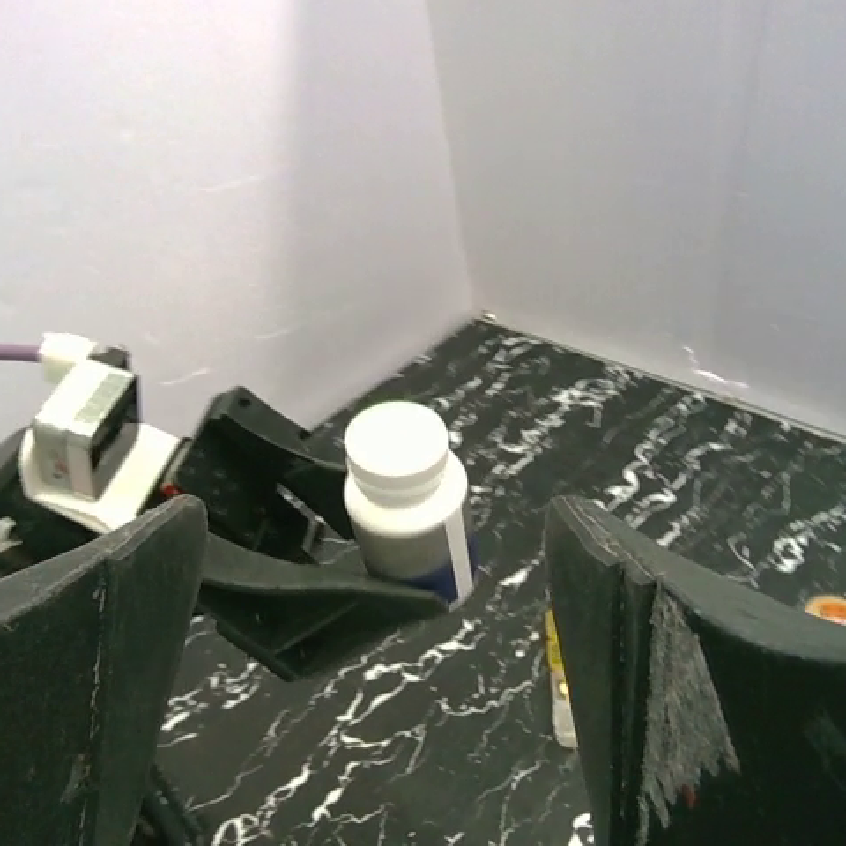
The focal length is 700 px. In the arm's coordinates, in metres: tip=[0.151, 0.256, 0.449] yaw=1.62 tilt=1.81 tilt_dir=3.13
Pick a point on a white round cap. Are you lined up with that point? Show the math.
White round cap: pixel (397, 441)
Going straight down, the gripper lands: below the image
Gap right in the image ≈ -0.006 m
Gap up in the image ≈ 0.098 m
Image right, in the arm's axes = (cos(yaw), sin(yaw)) = (cos(1.62), sin(1.62)) = (-0.049, 0.999)
Image up, in the arm's axes = (-sin(yaw), cos(yaw)) = (-0.999, -0.049)
Move = gap right × image right + gap up × image up = -0.006 × (-0.049, 0.999) + 0.098 × (-0.999, -0.049) = (-0.098, -0.011) m
Goal = tip + move = (0.151, 0.256) + (-0.098, -0.011) = (0.053, 0.245) m
Distance to move = √((-0.098)² + (-0.011)²) = 0.099 m
Lined up (within 0.02 m)? 0.099 ≥ 0.02, so no
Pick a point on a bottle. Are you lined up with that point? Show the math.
Bottle: pixel (404, 489)
Going straight down, the gripper lands: below the image
Gap right in the image ≈ -0.006 m
Gap up in the image ≈ 0.083 m
Image right, in the arm's axes = (cos(yaw), sin(yaw)) = (cos(1.62), sin(1.62)) = (-0.049, 0.999)
Image up, in the arm's axes = (-sin(yaw), cos(yaw)) = (-0.999, -0.049)
Move = gap right × image right + gap up × image up = -0.006 × (-0.049, 0.999) + 0.083 × (-0.999, -0.049) = (-0.083, -0.010) m
Goal = tip + move = (0.151, 0.256) + (-0.083, -0.010) = (0.068, 0.246) m
Distance to move = √((-0.083)² + (-0.010)²) = 0.084 m
Lined up (within 0.02 m)? 0.084 ≥ 0.02, so no
